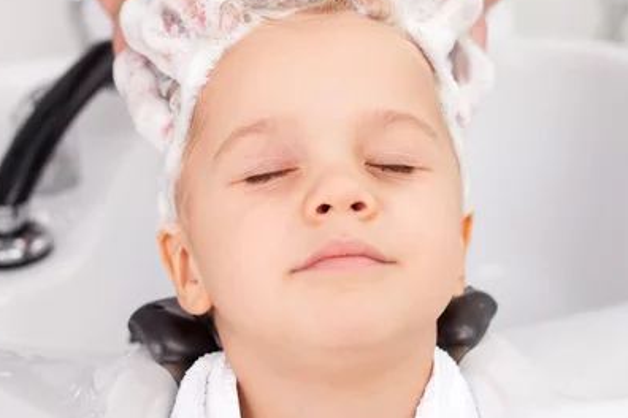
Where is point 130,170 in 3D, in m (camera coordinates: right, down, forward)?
(-0.16, -0.03, 1.06)

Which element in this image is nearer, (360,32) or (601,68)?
(360,32)

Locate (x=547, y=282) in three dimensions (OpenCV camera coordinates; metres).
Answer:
(0.21, 0.07, 1.06)

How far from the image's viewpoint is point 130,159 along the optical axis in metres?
1.07

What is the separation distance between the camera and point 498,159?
109 cm

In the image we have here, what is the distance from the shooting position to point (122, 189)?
1.05 meters

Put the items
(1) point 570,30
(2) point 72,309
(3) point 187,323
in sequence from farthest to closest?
1. (1) point 570,30
2. (2) point 72,309
3. (3) point 187,323

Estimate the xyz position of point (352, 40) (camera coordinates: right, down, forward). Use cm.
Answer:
(2, -10, 68)

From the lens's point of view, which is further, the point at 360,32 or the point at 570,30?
the point at 570,30

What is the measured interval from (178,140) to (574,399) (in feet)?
0.88

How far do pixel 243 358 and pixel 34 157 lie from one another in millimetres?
310

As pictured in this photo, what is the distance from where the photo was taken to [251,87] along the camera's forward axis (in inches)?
26.2

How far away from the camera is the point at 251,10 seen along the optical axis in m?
0.70

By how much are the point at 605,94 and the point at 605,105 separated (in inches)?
0.4

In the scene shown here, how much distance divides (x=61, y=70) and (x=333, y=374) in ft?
1.83

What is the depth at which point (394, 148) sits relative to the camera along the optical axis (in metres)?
0.66

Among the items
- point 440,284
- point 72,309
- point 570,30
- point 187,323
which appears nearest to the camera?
point 440,284

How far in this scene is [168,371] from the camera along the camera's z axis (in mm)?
728

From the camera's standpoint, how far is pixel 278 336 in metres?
0.63

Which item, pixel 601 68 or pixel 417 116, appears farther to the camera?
pixel 601 68

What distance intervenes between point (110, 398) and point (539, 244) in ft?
1.69

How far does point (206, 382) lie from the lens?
0.71 meters

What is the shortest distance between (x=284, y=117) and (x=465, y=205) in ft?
0.52
